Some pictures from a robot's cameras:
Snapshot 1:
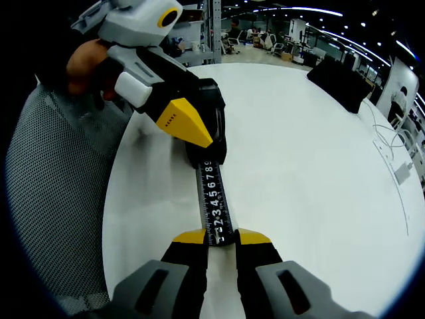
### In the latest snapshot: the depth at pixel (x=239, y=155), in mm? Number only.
178

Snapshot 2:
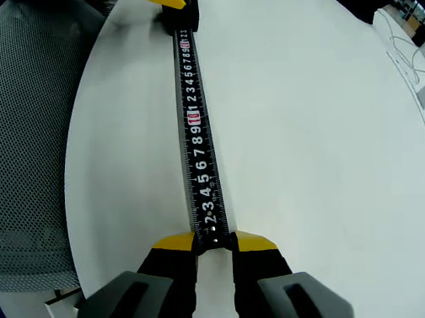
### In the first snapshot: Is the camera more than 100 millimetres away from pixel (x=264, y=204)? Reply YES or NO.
YES

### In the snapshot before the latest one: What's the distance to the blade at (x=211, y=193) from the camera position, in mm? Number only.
132

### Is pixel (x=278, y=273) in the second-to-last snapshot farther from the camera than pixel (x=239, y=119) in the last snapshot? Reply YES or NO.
NO

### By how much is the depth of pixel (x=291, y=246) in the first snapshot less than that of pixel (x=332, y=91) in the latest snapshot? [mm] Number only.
51

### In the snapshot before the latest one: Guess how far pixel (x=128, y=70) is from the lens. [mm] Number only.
81

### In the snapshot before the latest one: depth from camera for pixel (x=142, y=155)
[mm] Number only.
183

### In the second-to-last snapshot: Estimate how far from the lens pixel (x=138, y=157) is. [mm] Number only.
182

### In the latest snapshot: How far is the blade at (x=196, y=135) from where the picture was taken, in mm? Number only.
137

